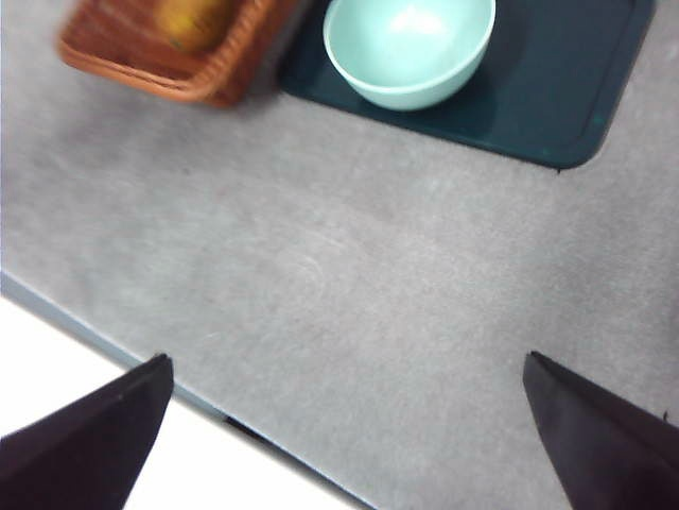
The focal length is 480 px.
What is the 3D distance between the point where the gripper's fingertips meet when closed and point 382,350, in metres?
0.212

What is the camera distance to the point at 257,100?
42.4 centimetres

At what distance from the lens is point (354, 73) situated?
0.360 m

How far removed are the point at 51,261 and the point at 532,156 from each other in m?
0.411

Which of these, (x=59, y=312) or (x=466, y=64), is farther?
(x=59, y=312)

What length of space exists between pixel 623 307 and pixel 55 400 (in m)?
0.423

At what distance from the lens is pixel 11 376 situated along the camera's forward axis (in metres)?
0.402

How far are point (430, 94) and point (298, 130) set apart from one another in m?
0.124

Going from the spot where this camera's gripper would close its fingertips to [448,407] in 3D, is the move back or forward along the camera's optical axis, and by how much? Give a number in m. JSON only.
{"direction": "forward", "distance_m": 0.186}

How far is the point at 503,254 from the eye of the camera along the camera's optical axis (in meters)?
0.328

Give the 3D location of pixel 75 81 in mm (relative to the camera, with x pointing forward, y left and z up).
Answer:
(492, 278, 176)

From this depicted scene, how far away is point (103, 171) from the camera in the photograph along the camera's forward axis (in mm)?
445

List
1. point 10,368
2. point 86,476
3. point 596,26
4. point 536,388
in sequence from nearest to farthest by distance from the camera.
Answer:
point 86,476, point 536,388, point 596,26, point 10,368

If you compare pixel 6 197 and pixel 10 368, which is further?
pixel 6 197

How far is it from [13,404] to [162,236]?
0.183m

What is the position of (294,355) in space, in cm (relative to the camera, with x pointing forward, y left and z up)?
(34.6, 3.9, -7.3)

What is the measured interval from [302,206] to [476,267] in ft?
0.467

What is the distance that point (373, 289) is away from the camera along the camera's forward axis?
0.344 meters

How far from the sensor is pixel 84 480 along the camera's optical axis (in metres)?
0.089

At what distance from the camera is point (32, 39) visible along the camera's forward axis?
20.98 inches

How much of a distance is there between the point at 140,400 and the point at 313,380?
23.8 centimetres

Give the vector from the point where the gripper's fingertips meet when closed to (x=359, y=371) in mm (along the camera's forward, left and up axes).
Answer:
(207, -7, -52)

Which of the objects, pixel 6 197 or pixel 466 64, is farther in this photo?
pixel 6 197

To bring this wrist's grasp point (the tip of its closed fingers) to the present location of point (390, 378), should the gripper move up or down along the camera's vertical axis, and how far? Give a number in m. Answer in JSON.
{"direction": "down", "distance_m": 0.055}

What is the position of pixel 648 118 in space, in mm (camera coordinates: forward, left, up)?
(329, -206, 93)

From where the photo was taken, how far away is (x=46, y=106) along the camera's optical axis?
0.492m

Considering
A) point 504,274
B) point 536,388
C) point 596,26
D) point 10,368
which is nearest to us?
point 536,388
